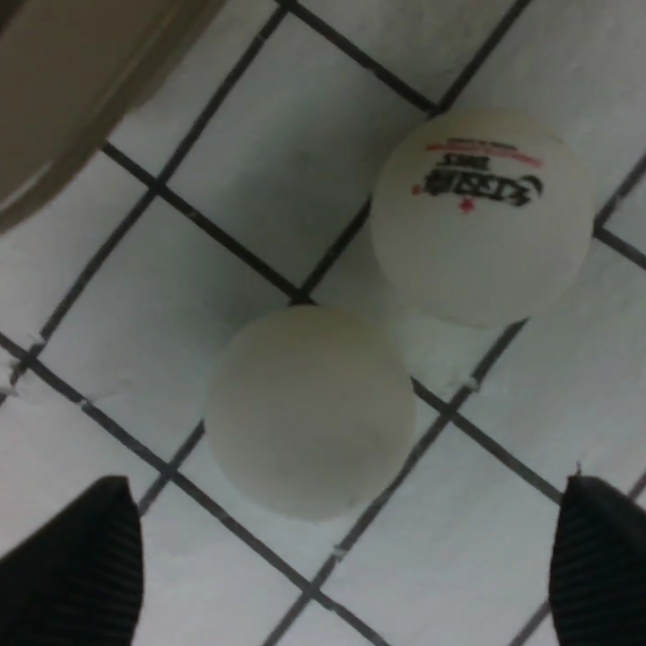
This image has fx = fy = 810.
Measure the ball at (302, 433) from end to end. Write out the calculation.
Actual span ≈ 4.0 cm
Edge pixels: (269, 507), (355, 316)
Span in the image = √((355 - 269)² + (507 - 316)²) = 209 px
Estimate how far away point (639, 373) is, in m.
0.166
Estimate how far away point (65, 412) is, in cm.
17.9
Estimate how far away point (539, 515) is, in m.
0.168
